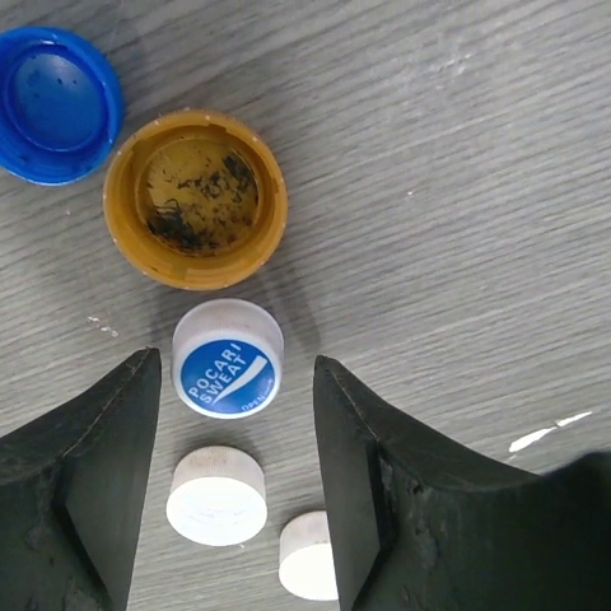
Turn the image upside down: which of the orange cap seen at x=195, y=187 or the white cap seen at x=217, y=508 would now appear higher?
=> The white cap
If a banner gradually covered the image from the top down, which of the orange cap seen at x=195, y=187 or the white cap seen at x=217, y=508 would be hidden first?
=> The orange cap
